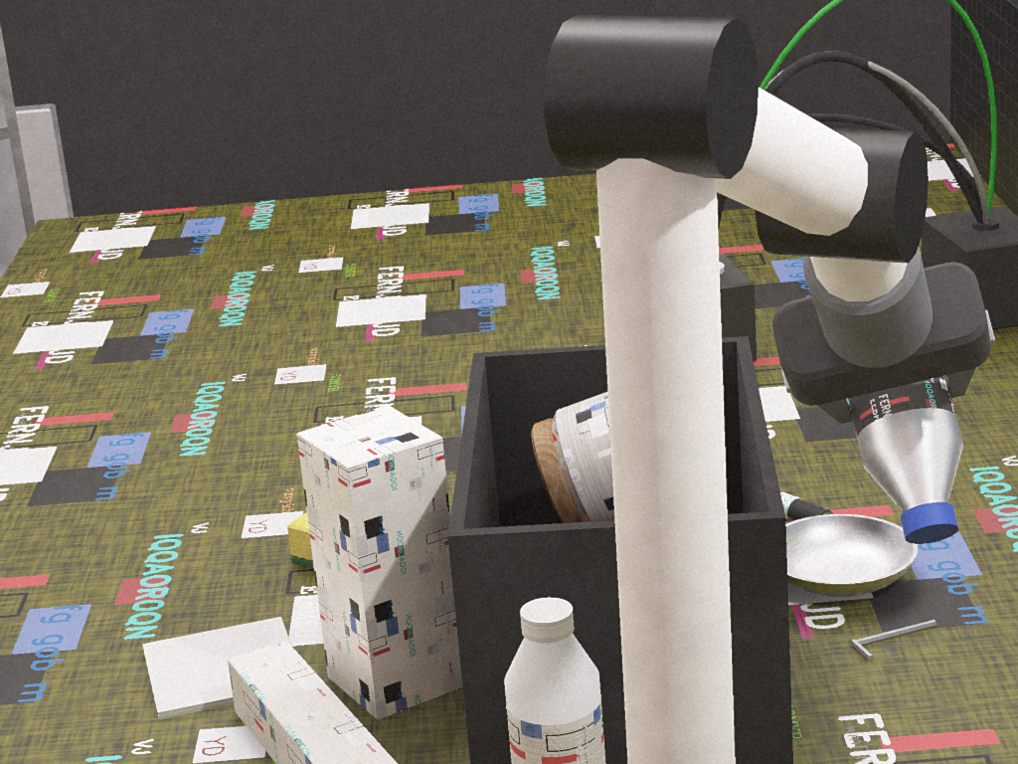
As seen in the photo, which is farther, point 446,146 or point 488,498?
point 446,146

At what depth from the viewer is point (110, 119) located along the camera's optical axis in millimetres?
4157

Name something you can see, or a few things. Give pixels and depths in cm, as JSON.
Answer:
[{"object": "bottle", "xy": [553, 691], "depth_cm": 115.5}, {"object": "box", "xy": [382, 558], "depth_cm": 131.2}]

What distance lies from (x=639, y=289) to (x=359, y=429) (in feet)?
1.883

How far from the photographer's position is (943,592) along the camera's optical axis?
144.8 centimetres

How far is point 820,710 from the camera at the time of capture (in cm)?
131.5

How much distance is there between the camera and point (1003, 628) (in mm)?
1395

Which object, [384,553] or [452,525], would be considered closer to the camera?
[452,525]

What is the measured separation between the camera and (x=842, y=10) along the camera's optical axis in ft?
12.949

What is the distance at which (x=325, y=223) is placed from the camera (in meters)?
2.393

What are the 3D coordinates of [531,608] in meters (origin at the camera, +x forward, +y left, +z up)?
(1.167, -0.013, -0.130)

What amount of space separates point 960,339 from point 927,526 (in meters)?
0.128

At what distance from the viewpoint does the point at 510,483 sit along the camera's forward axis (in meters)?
1.515

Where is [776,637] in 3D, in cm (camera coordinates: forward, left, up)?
(122.6, -16.2, -15.4)

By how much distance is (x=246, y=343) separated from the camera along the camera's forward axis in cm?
203.5

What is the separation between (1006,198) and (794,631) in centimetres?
98.2

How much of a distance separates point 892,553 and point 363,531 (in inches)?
16.49
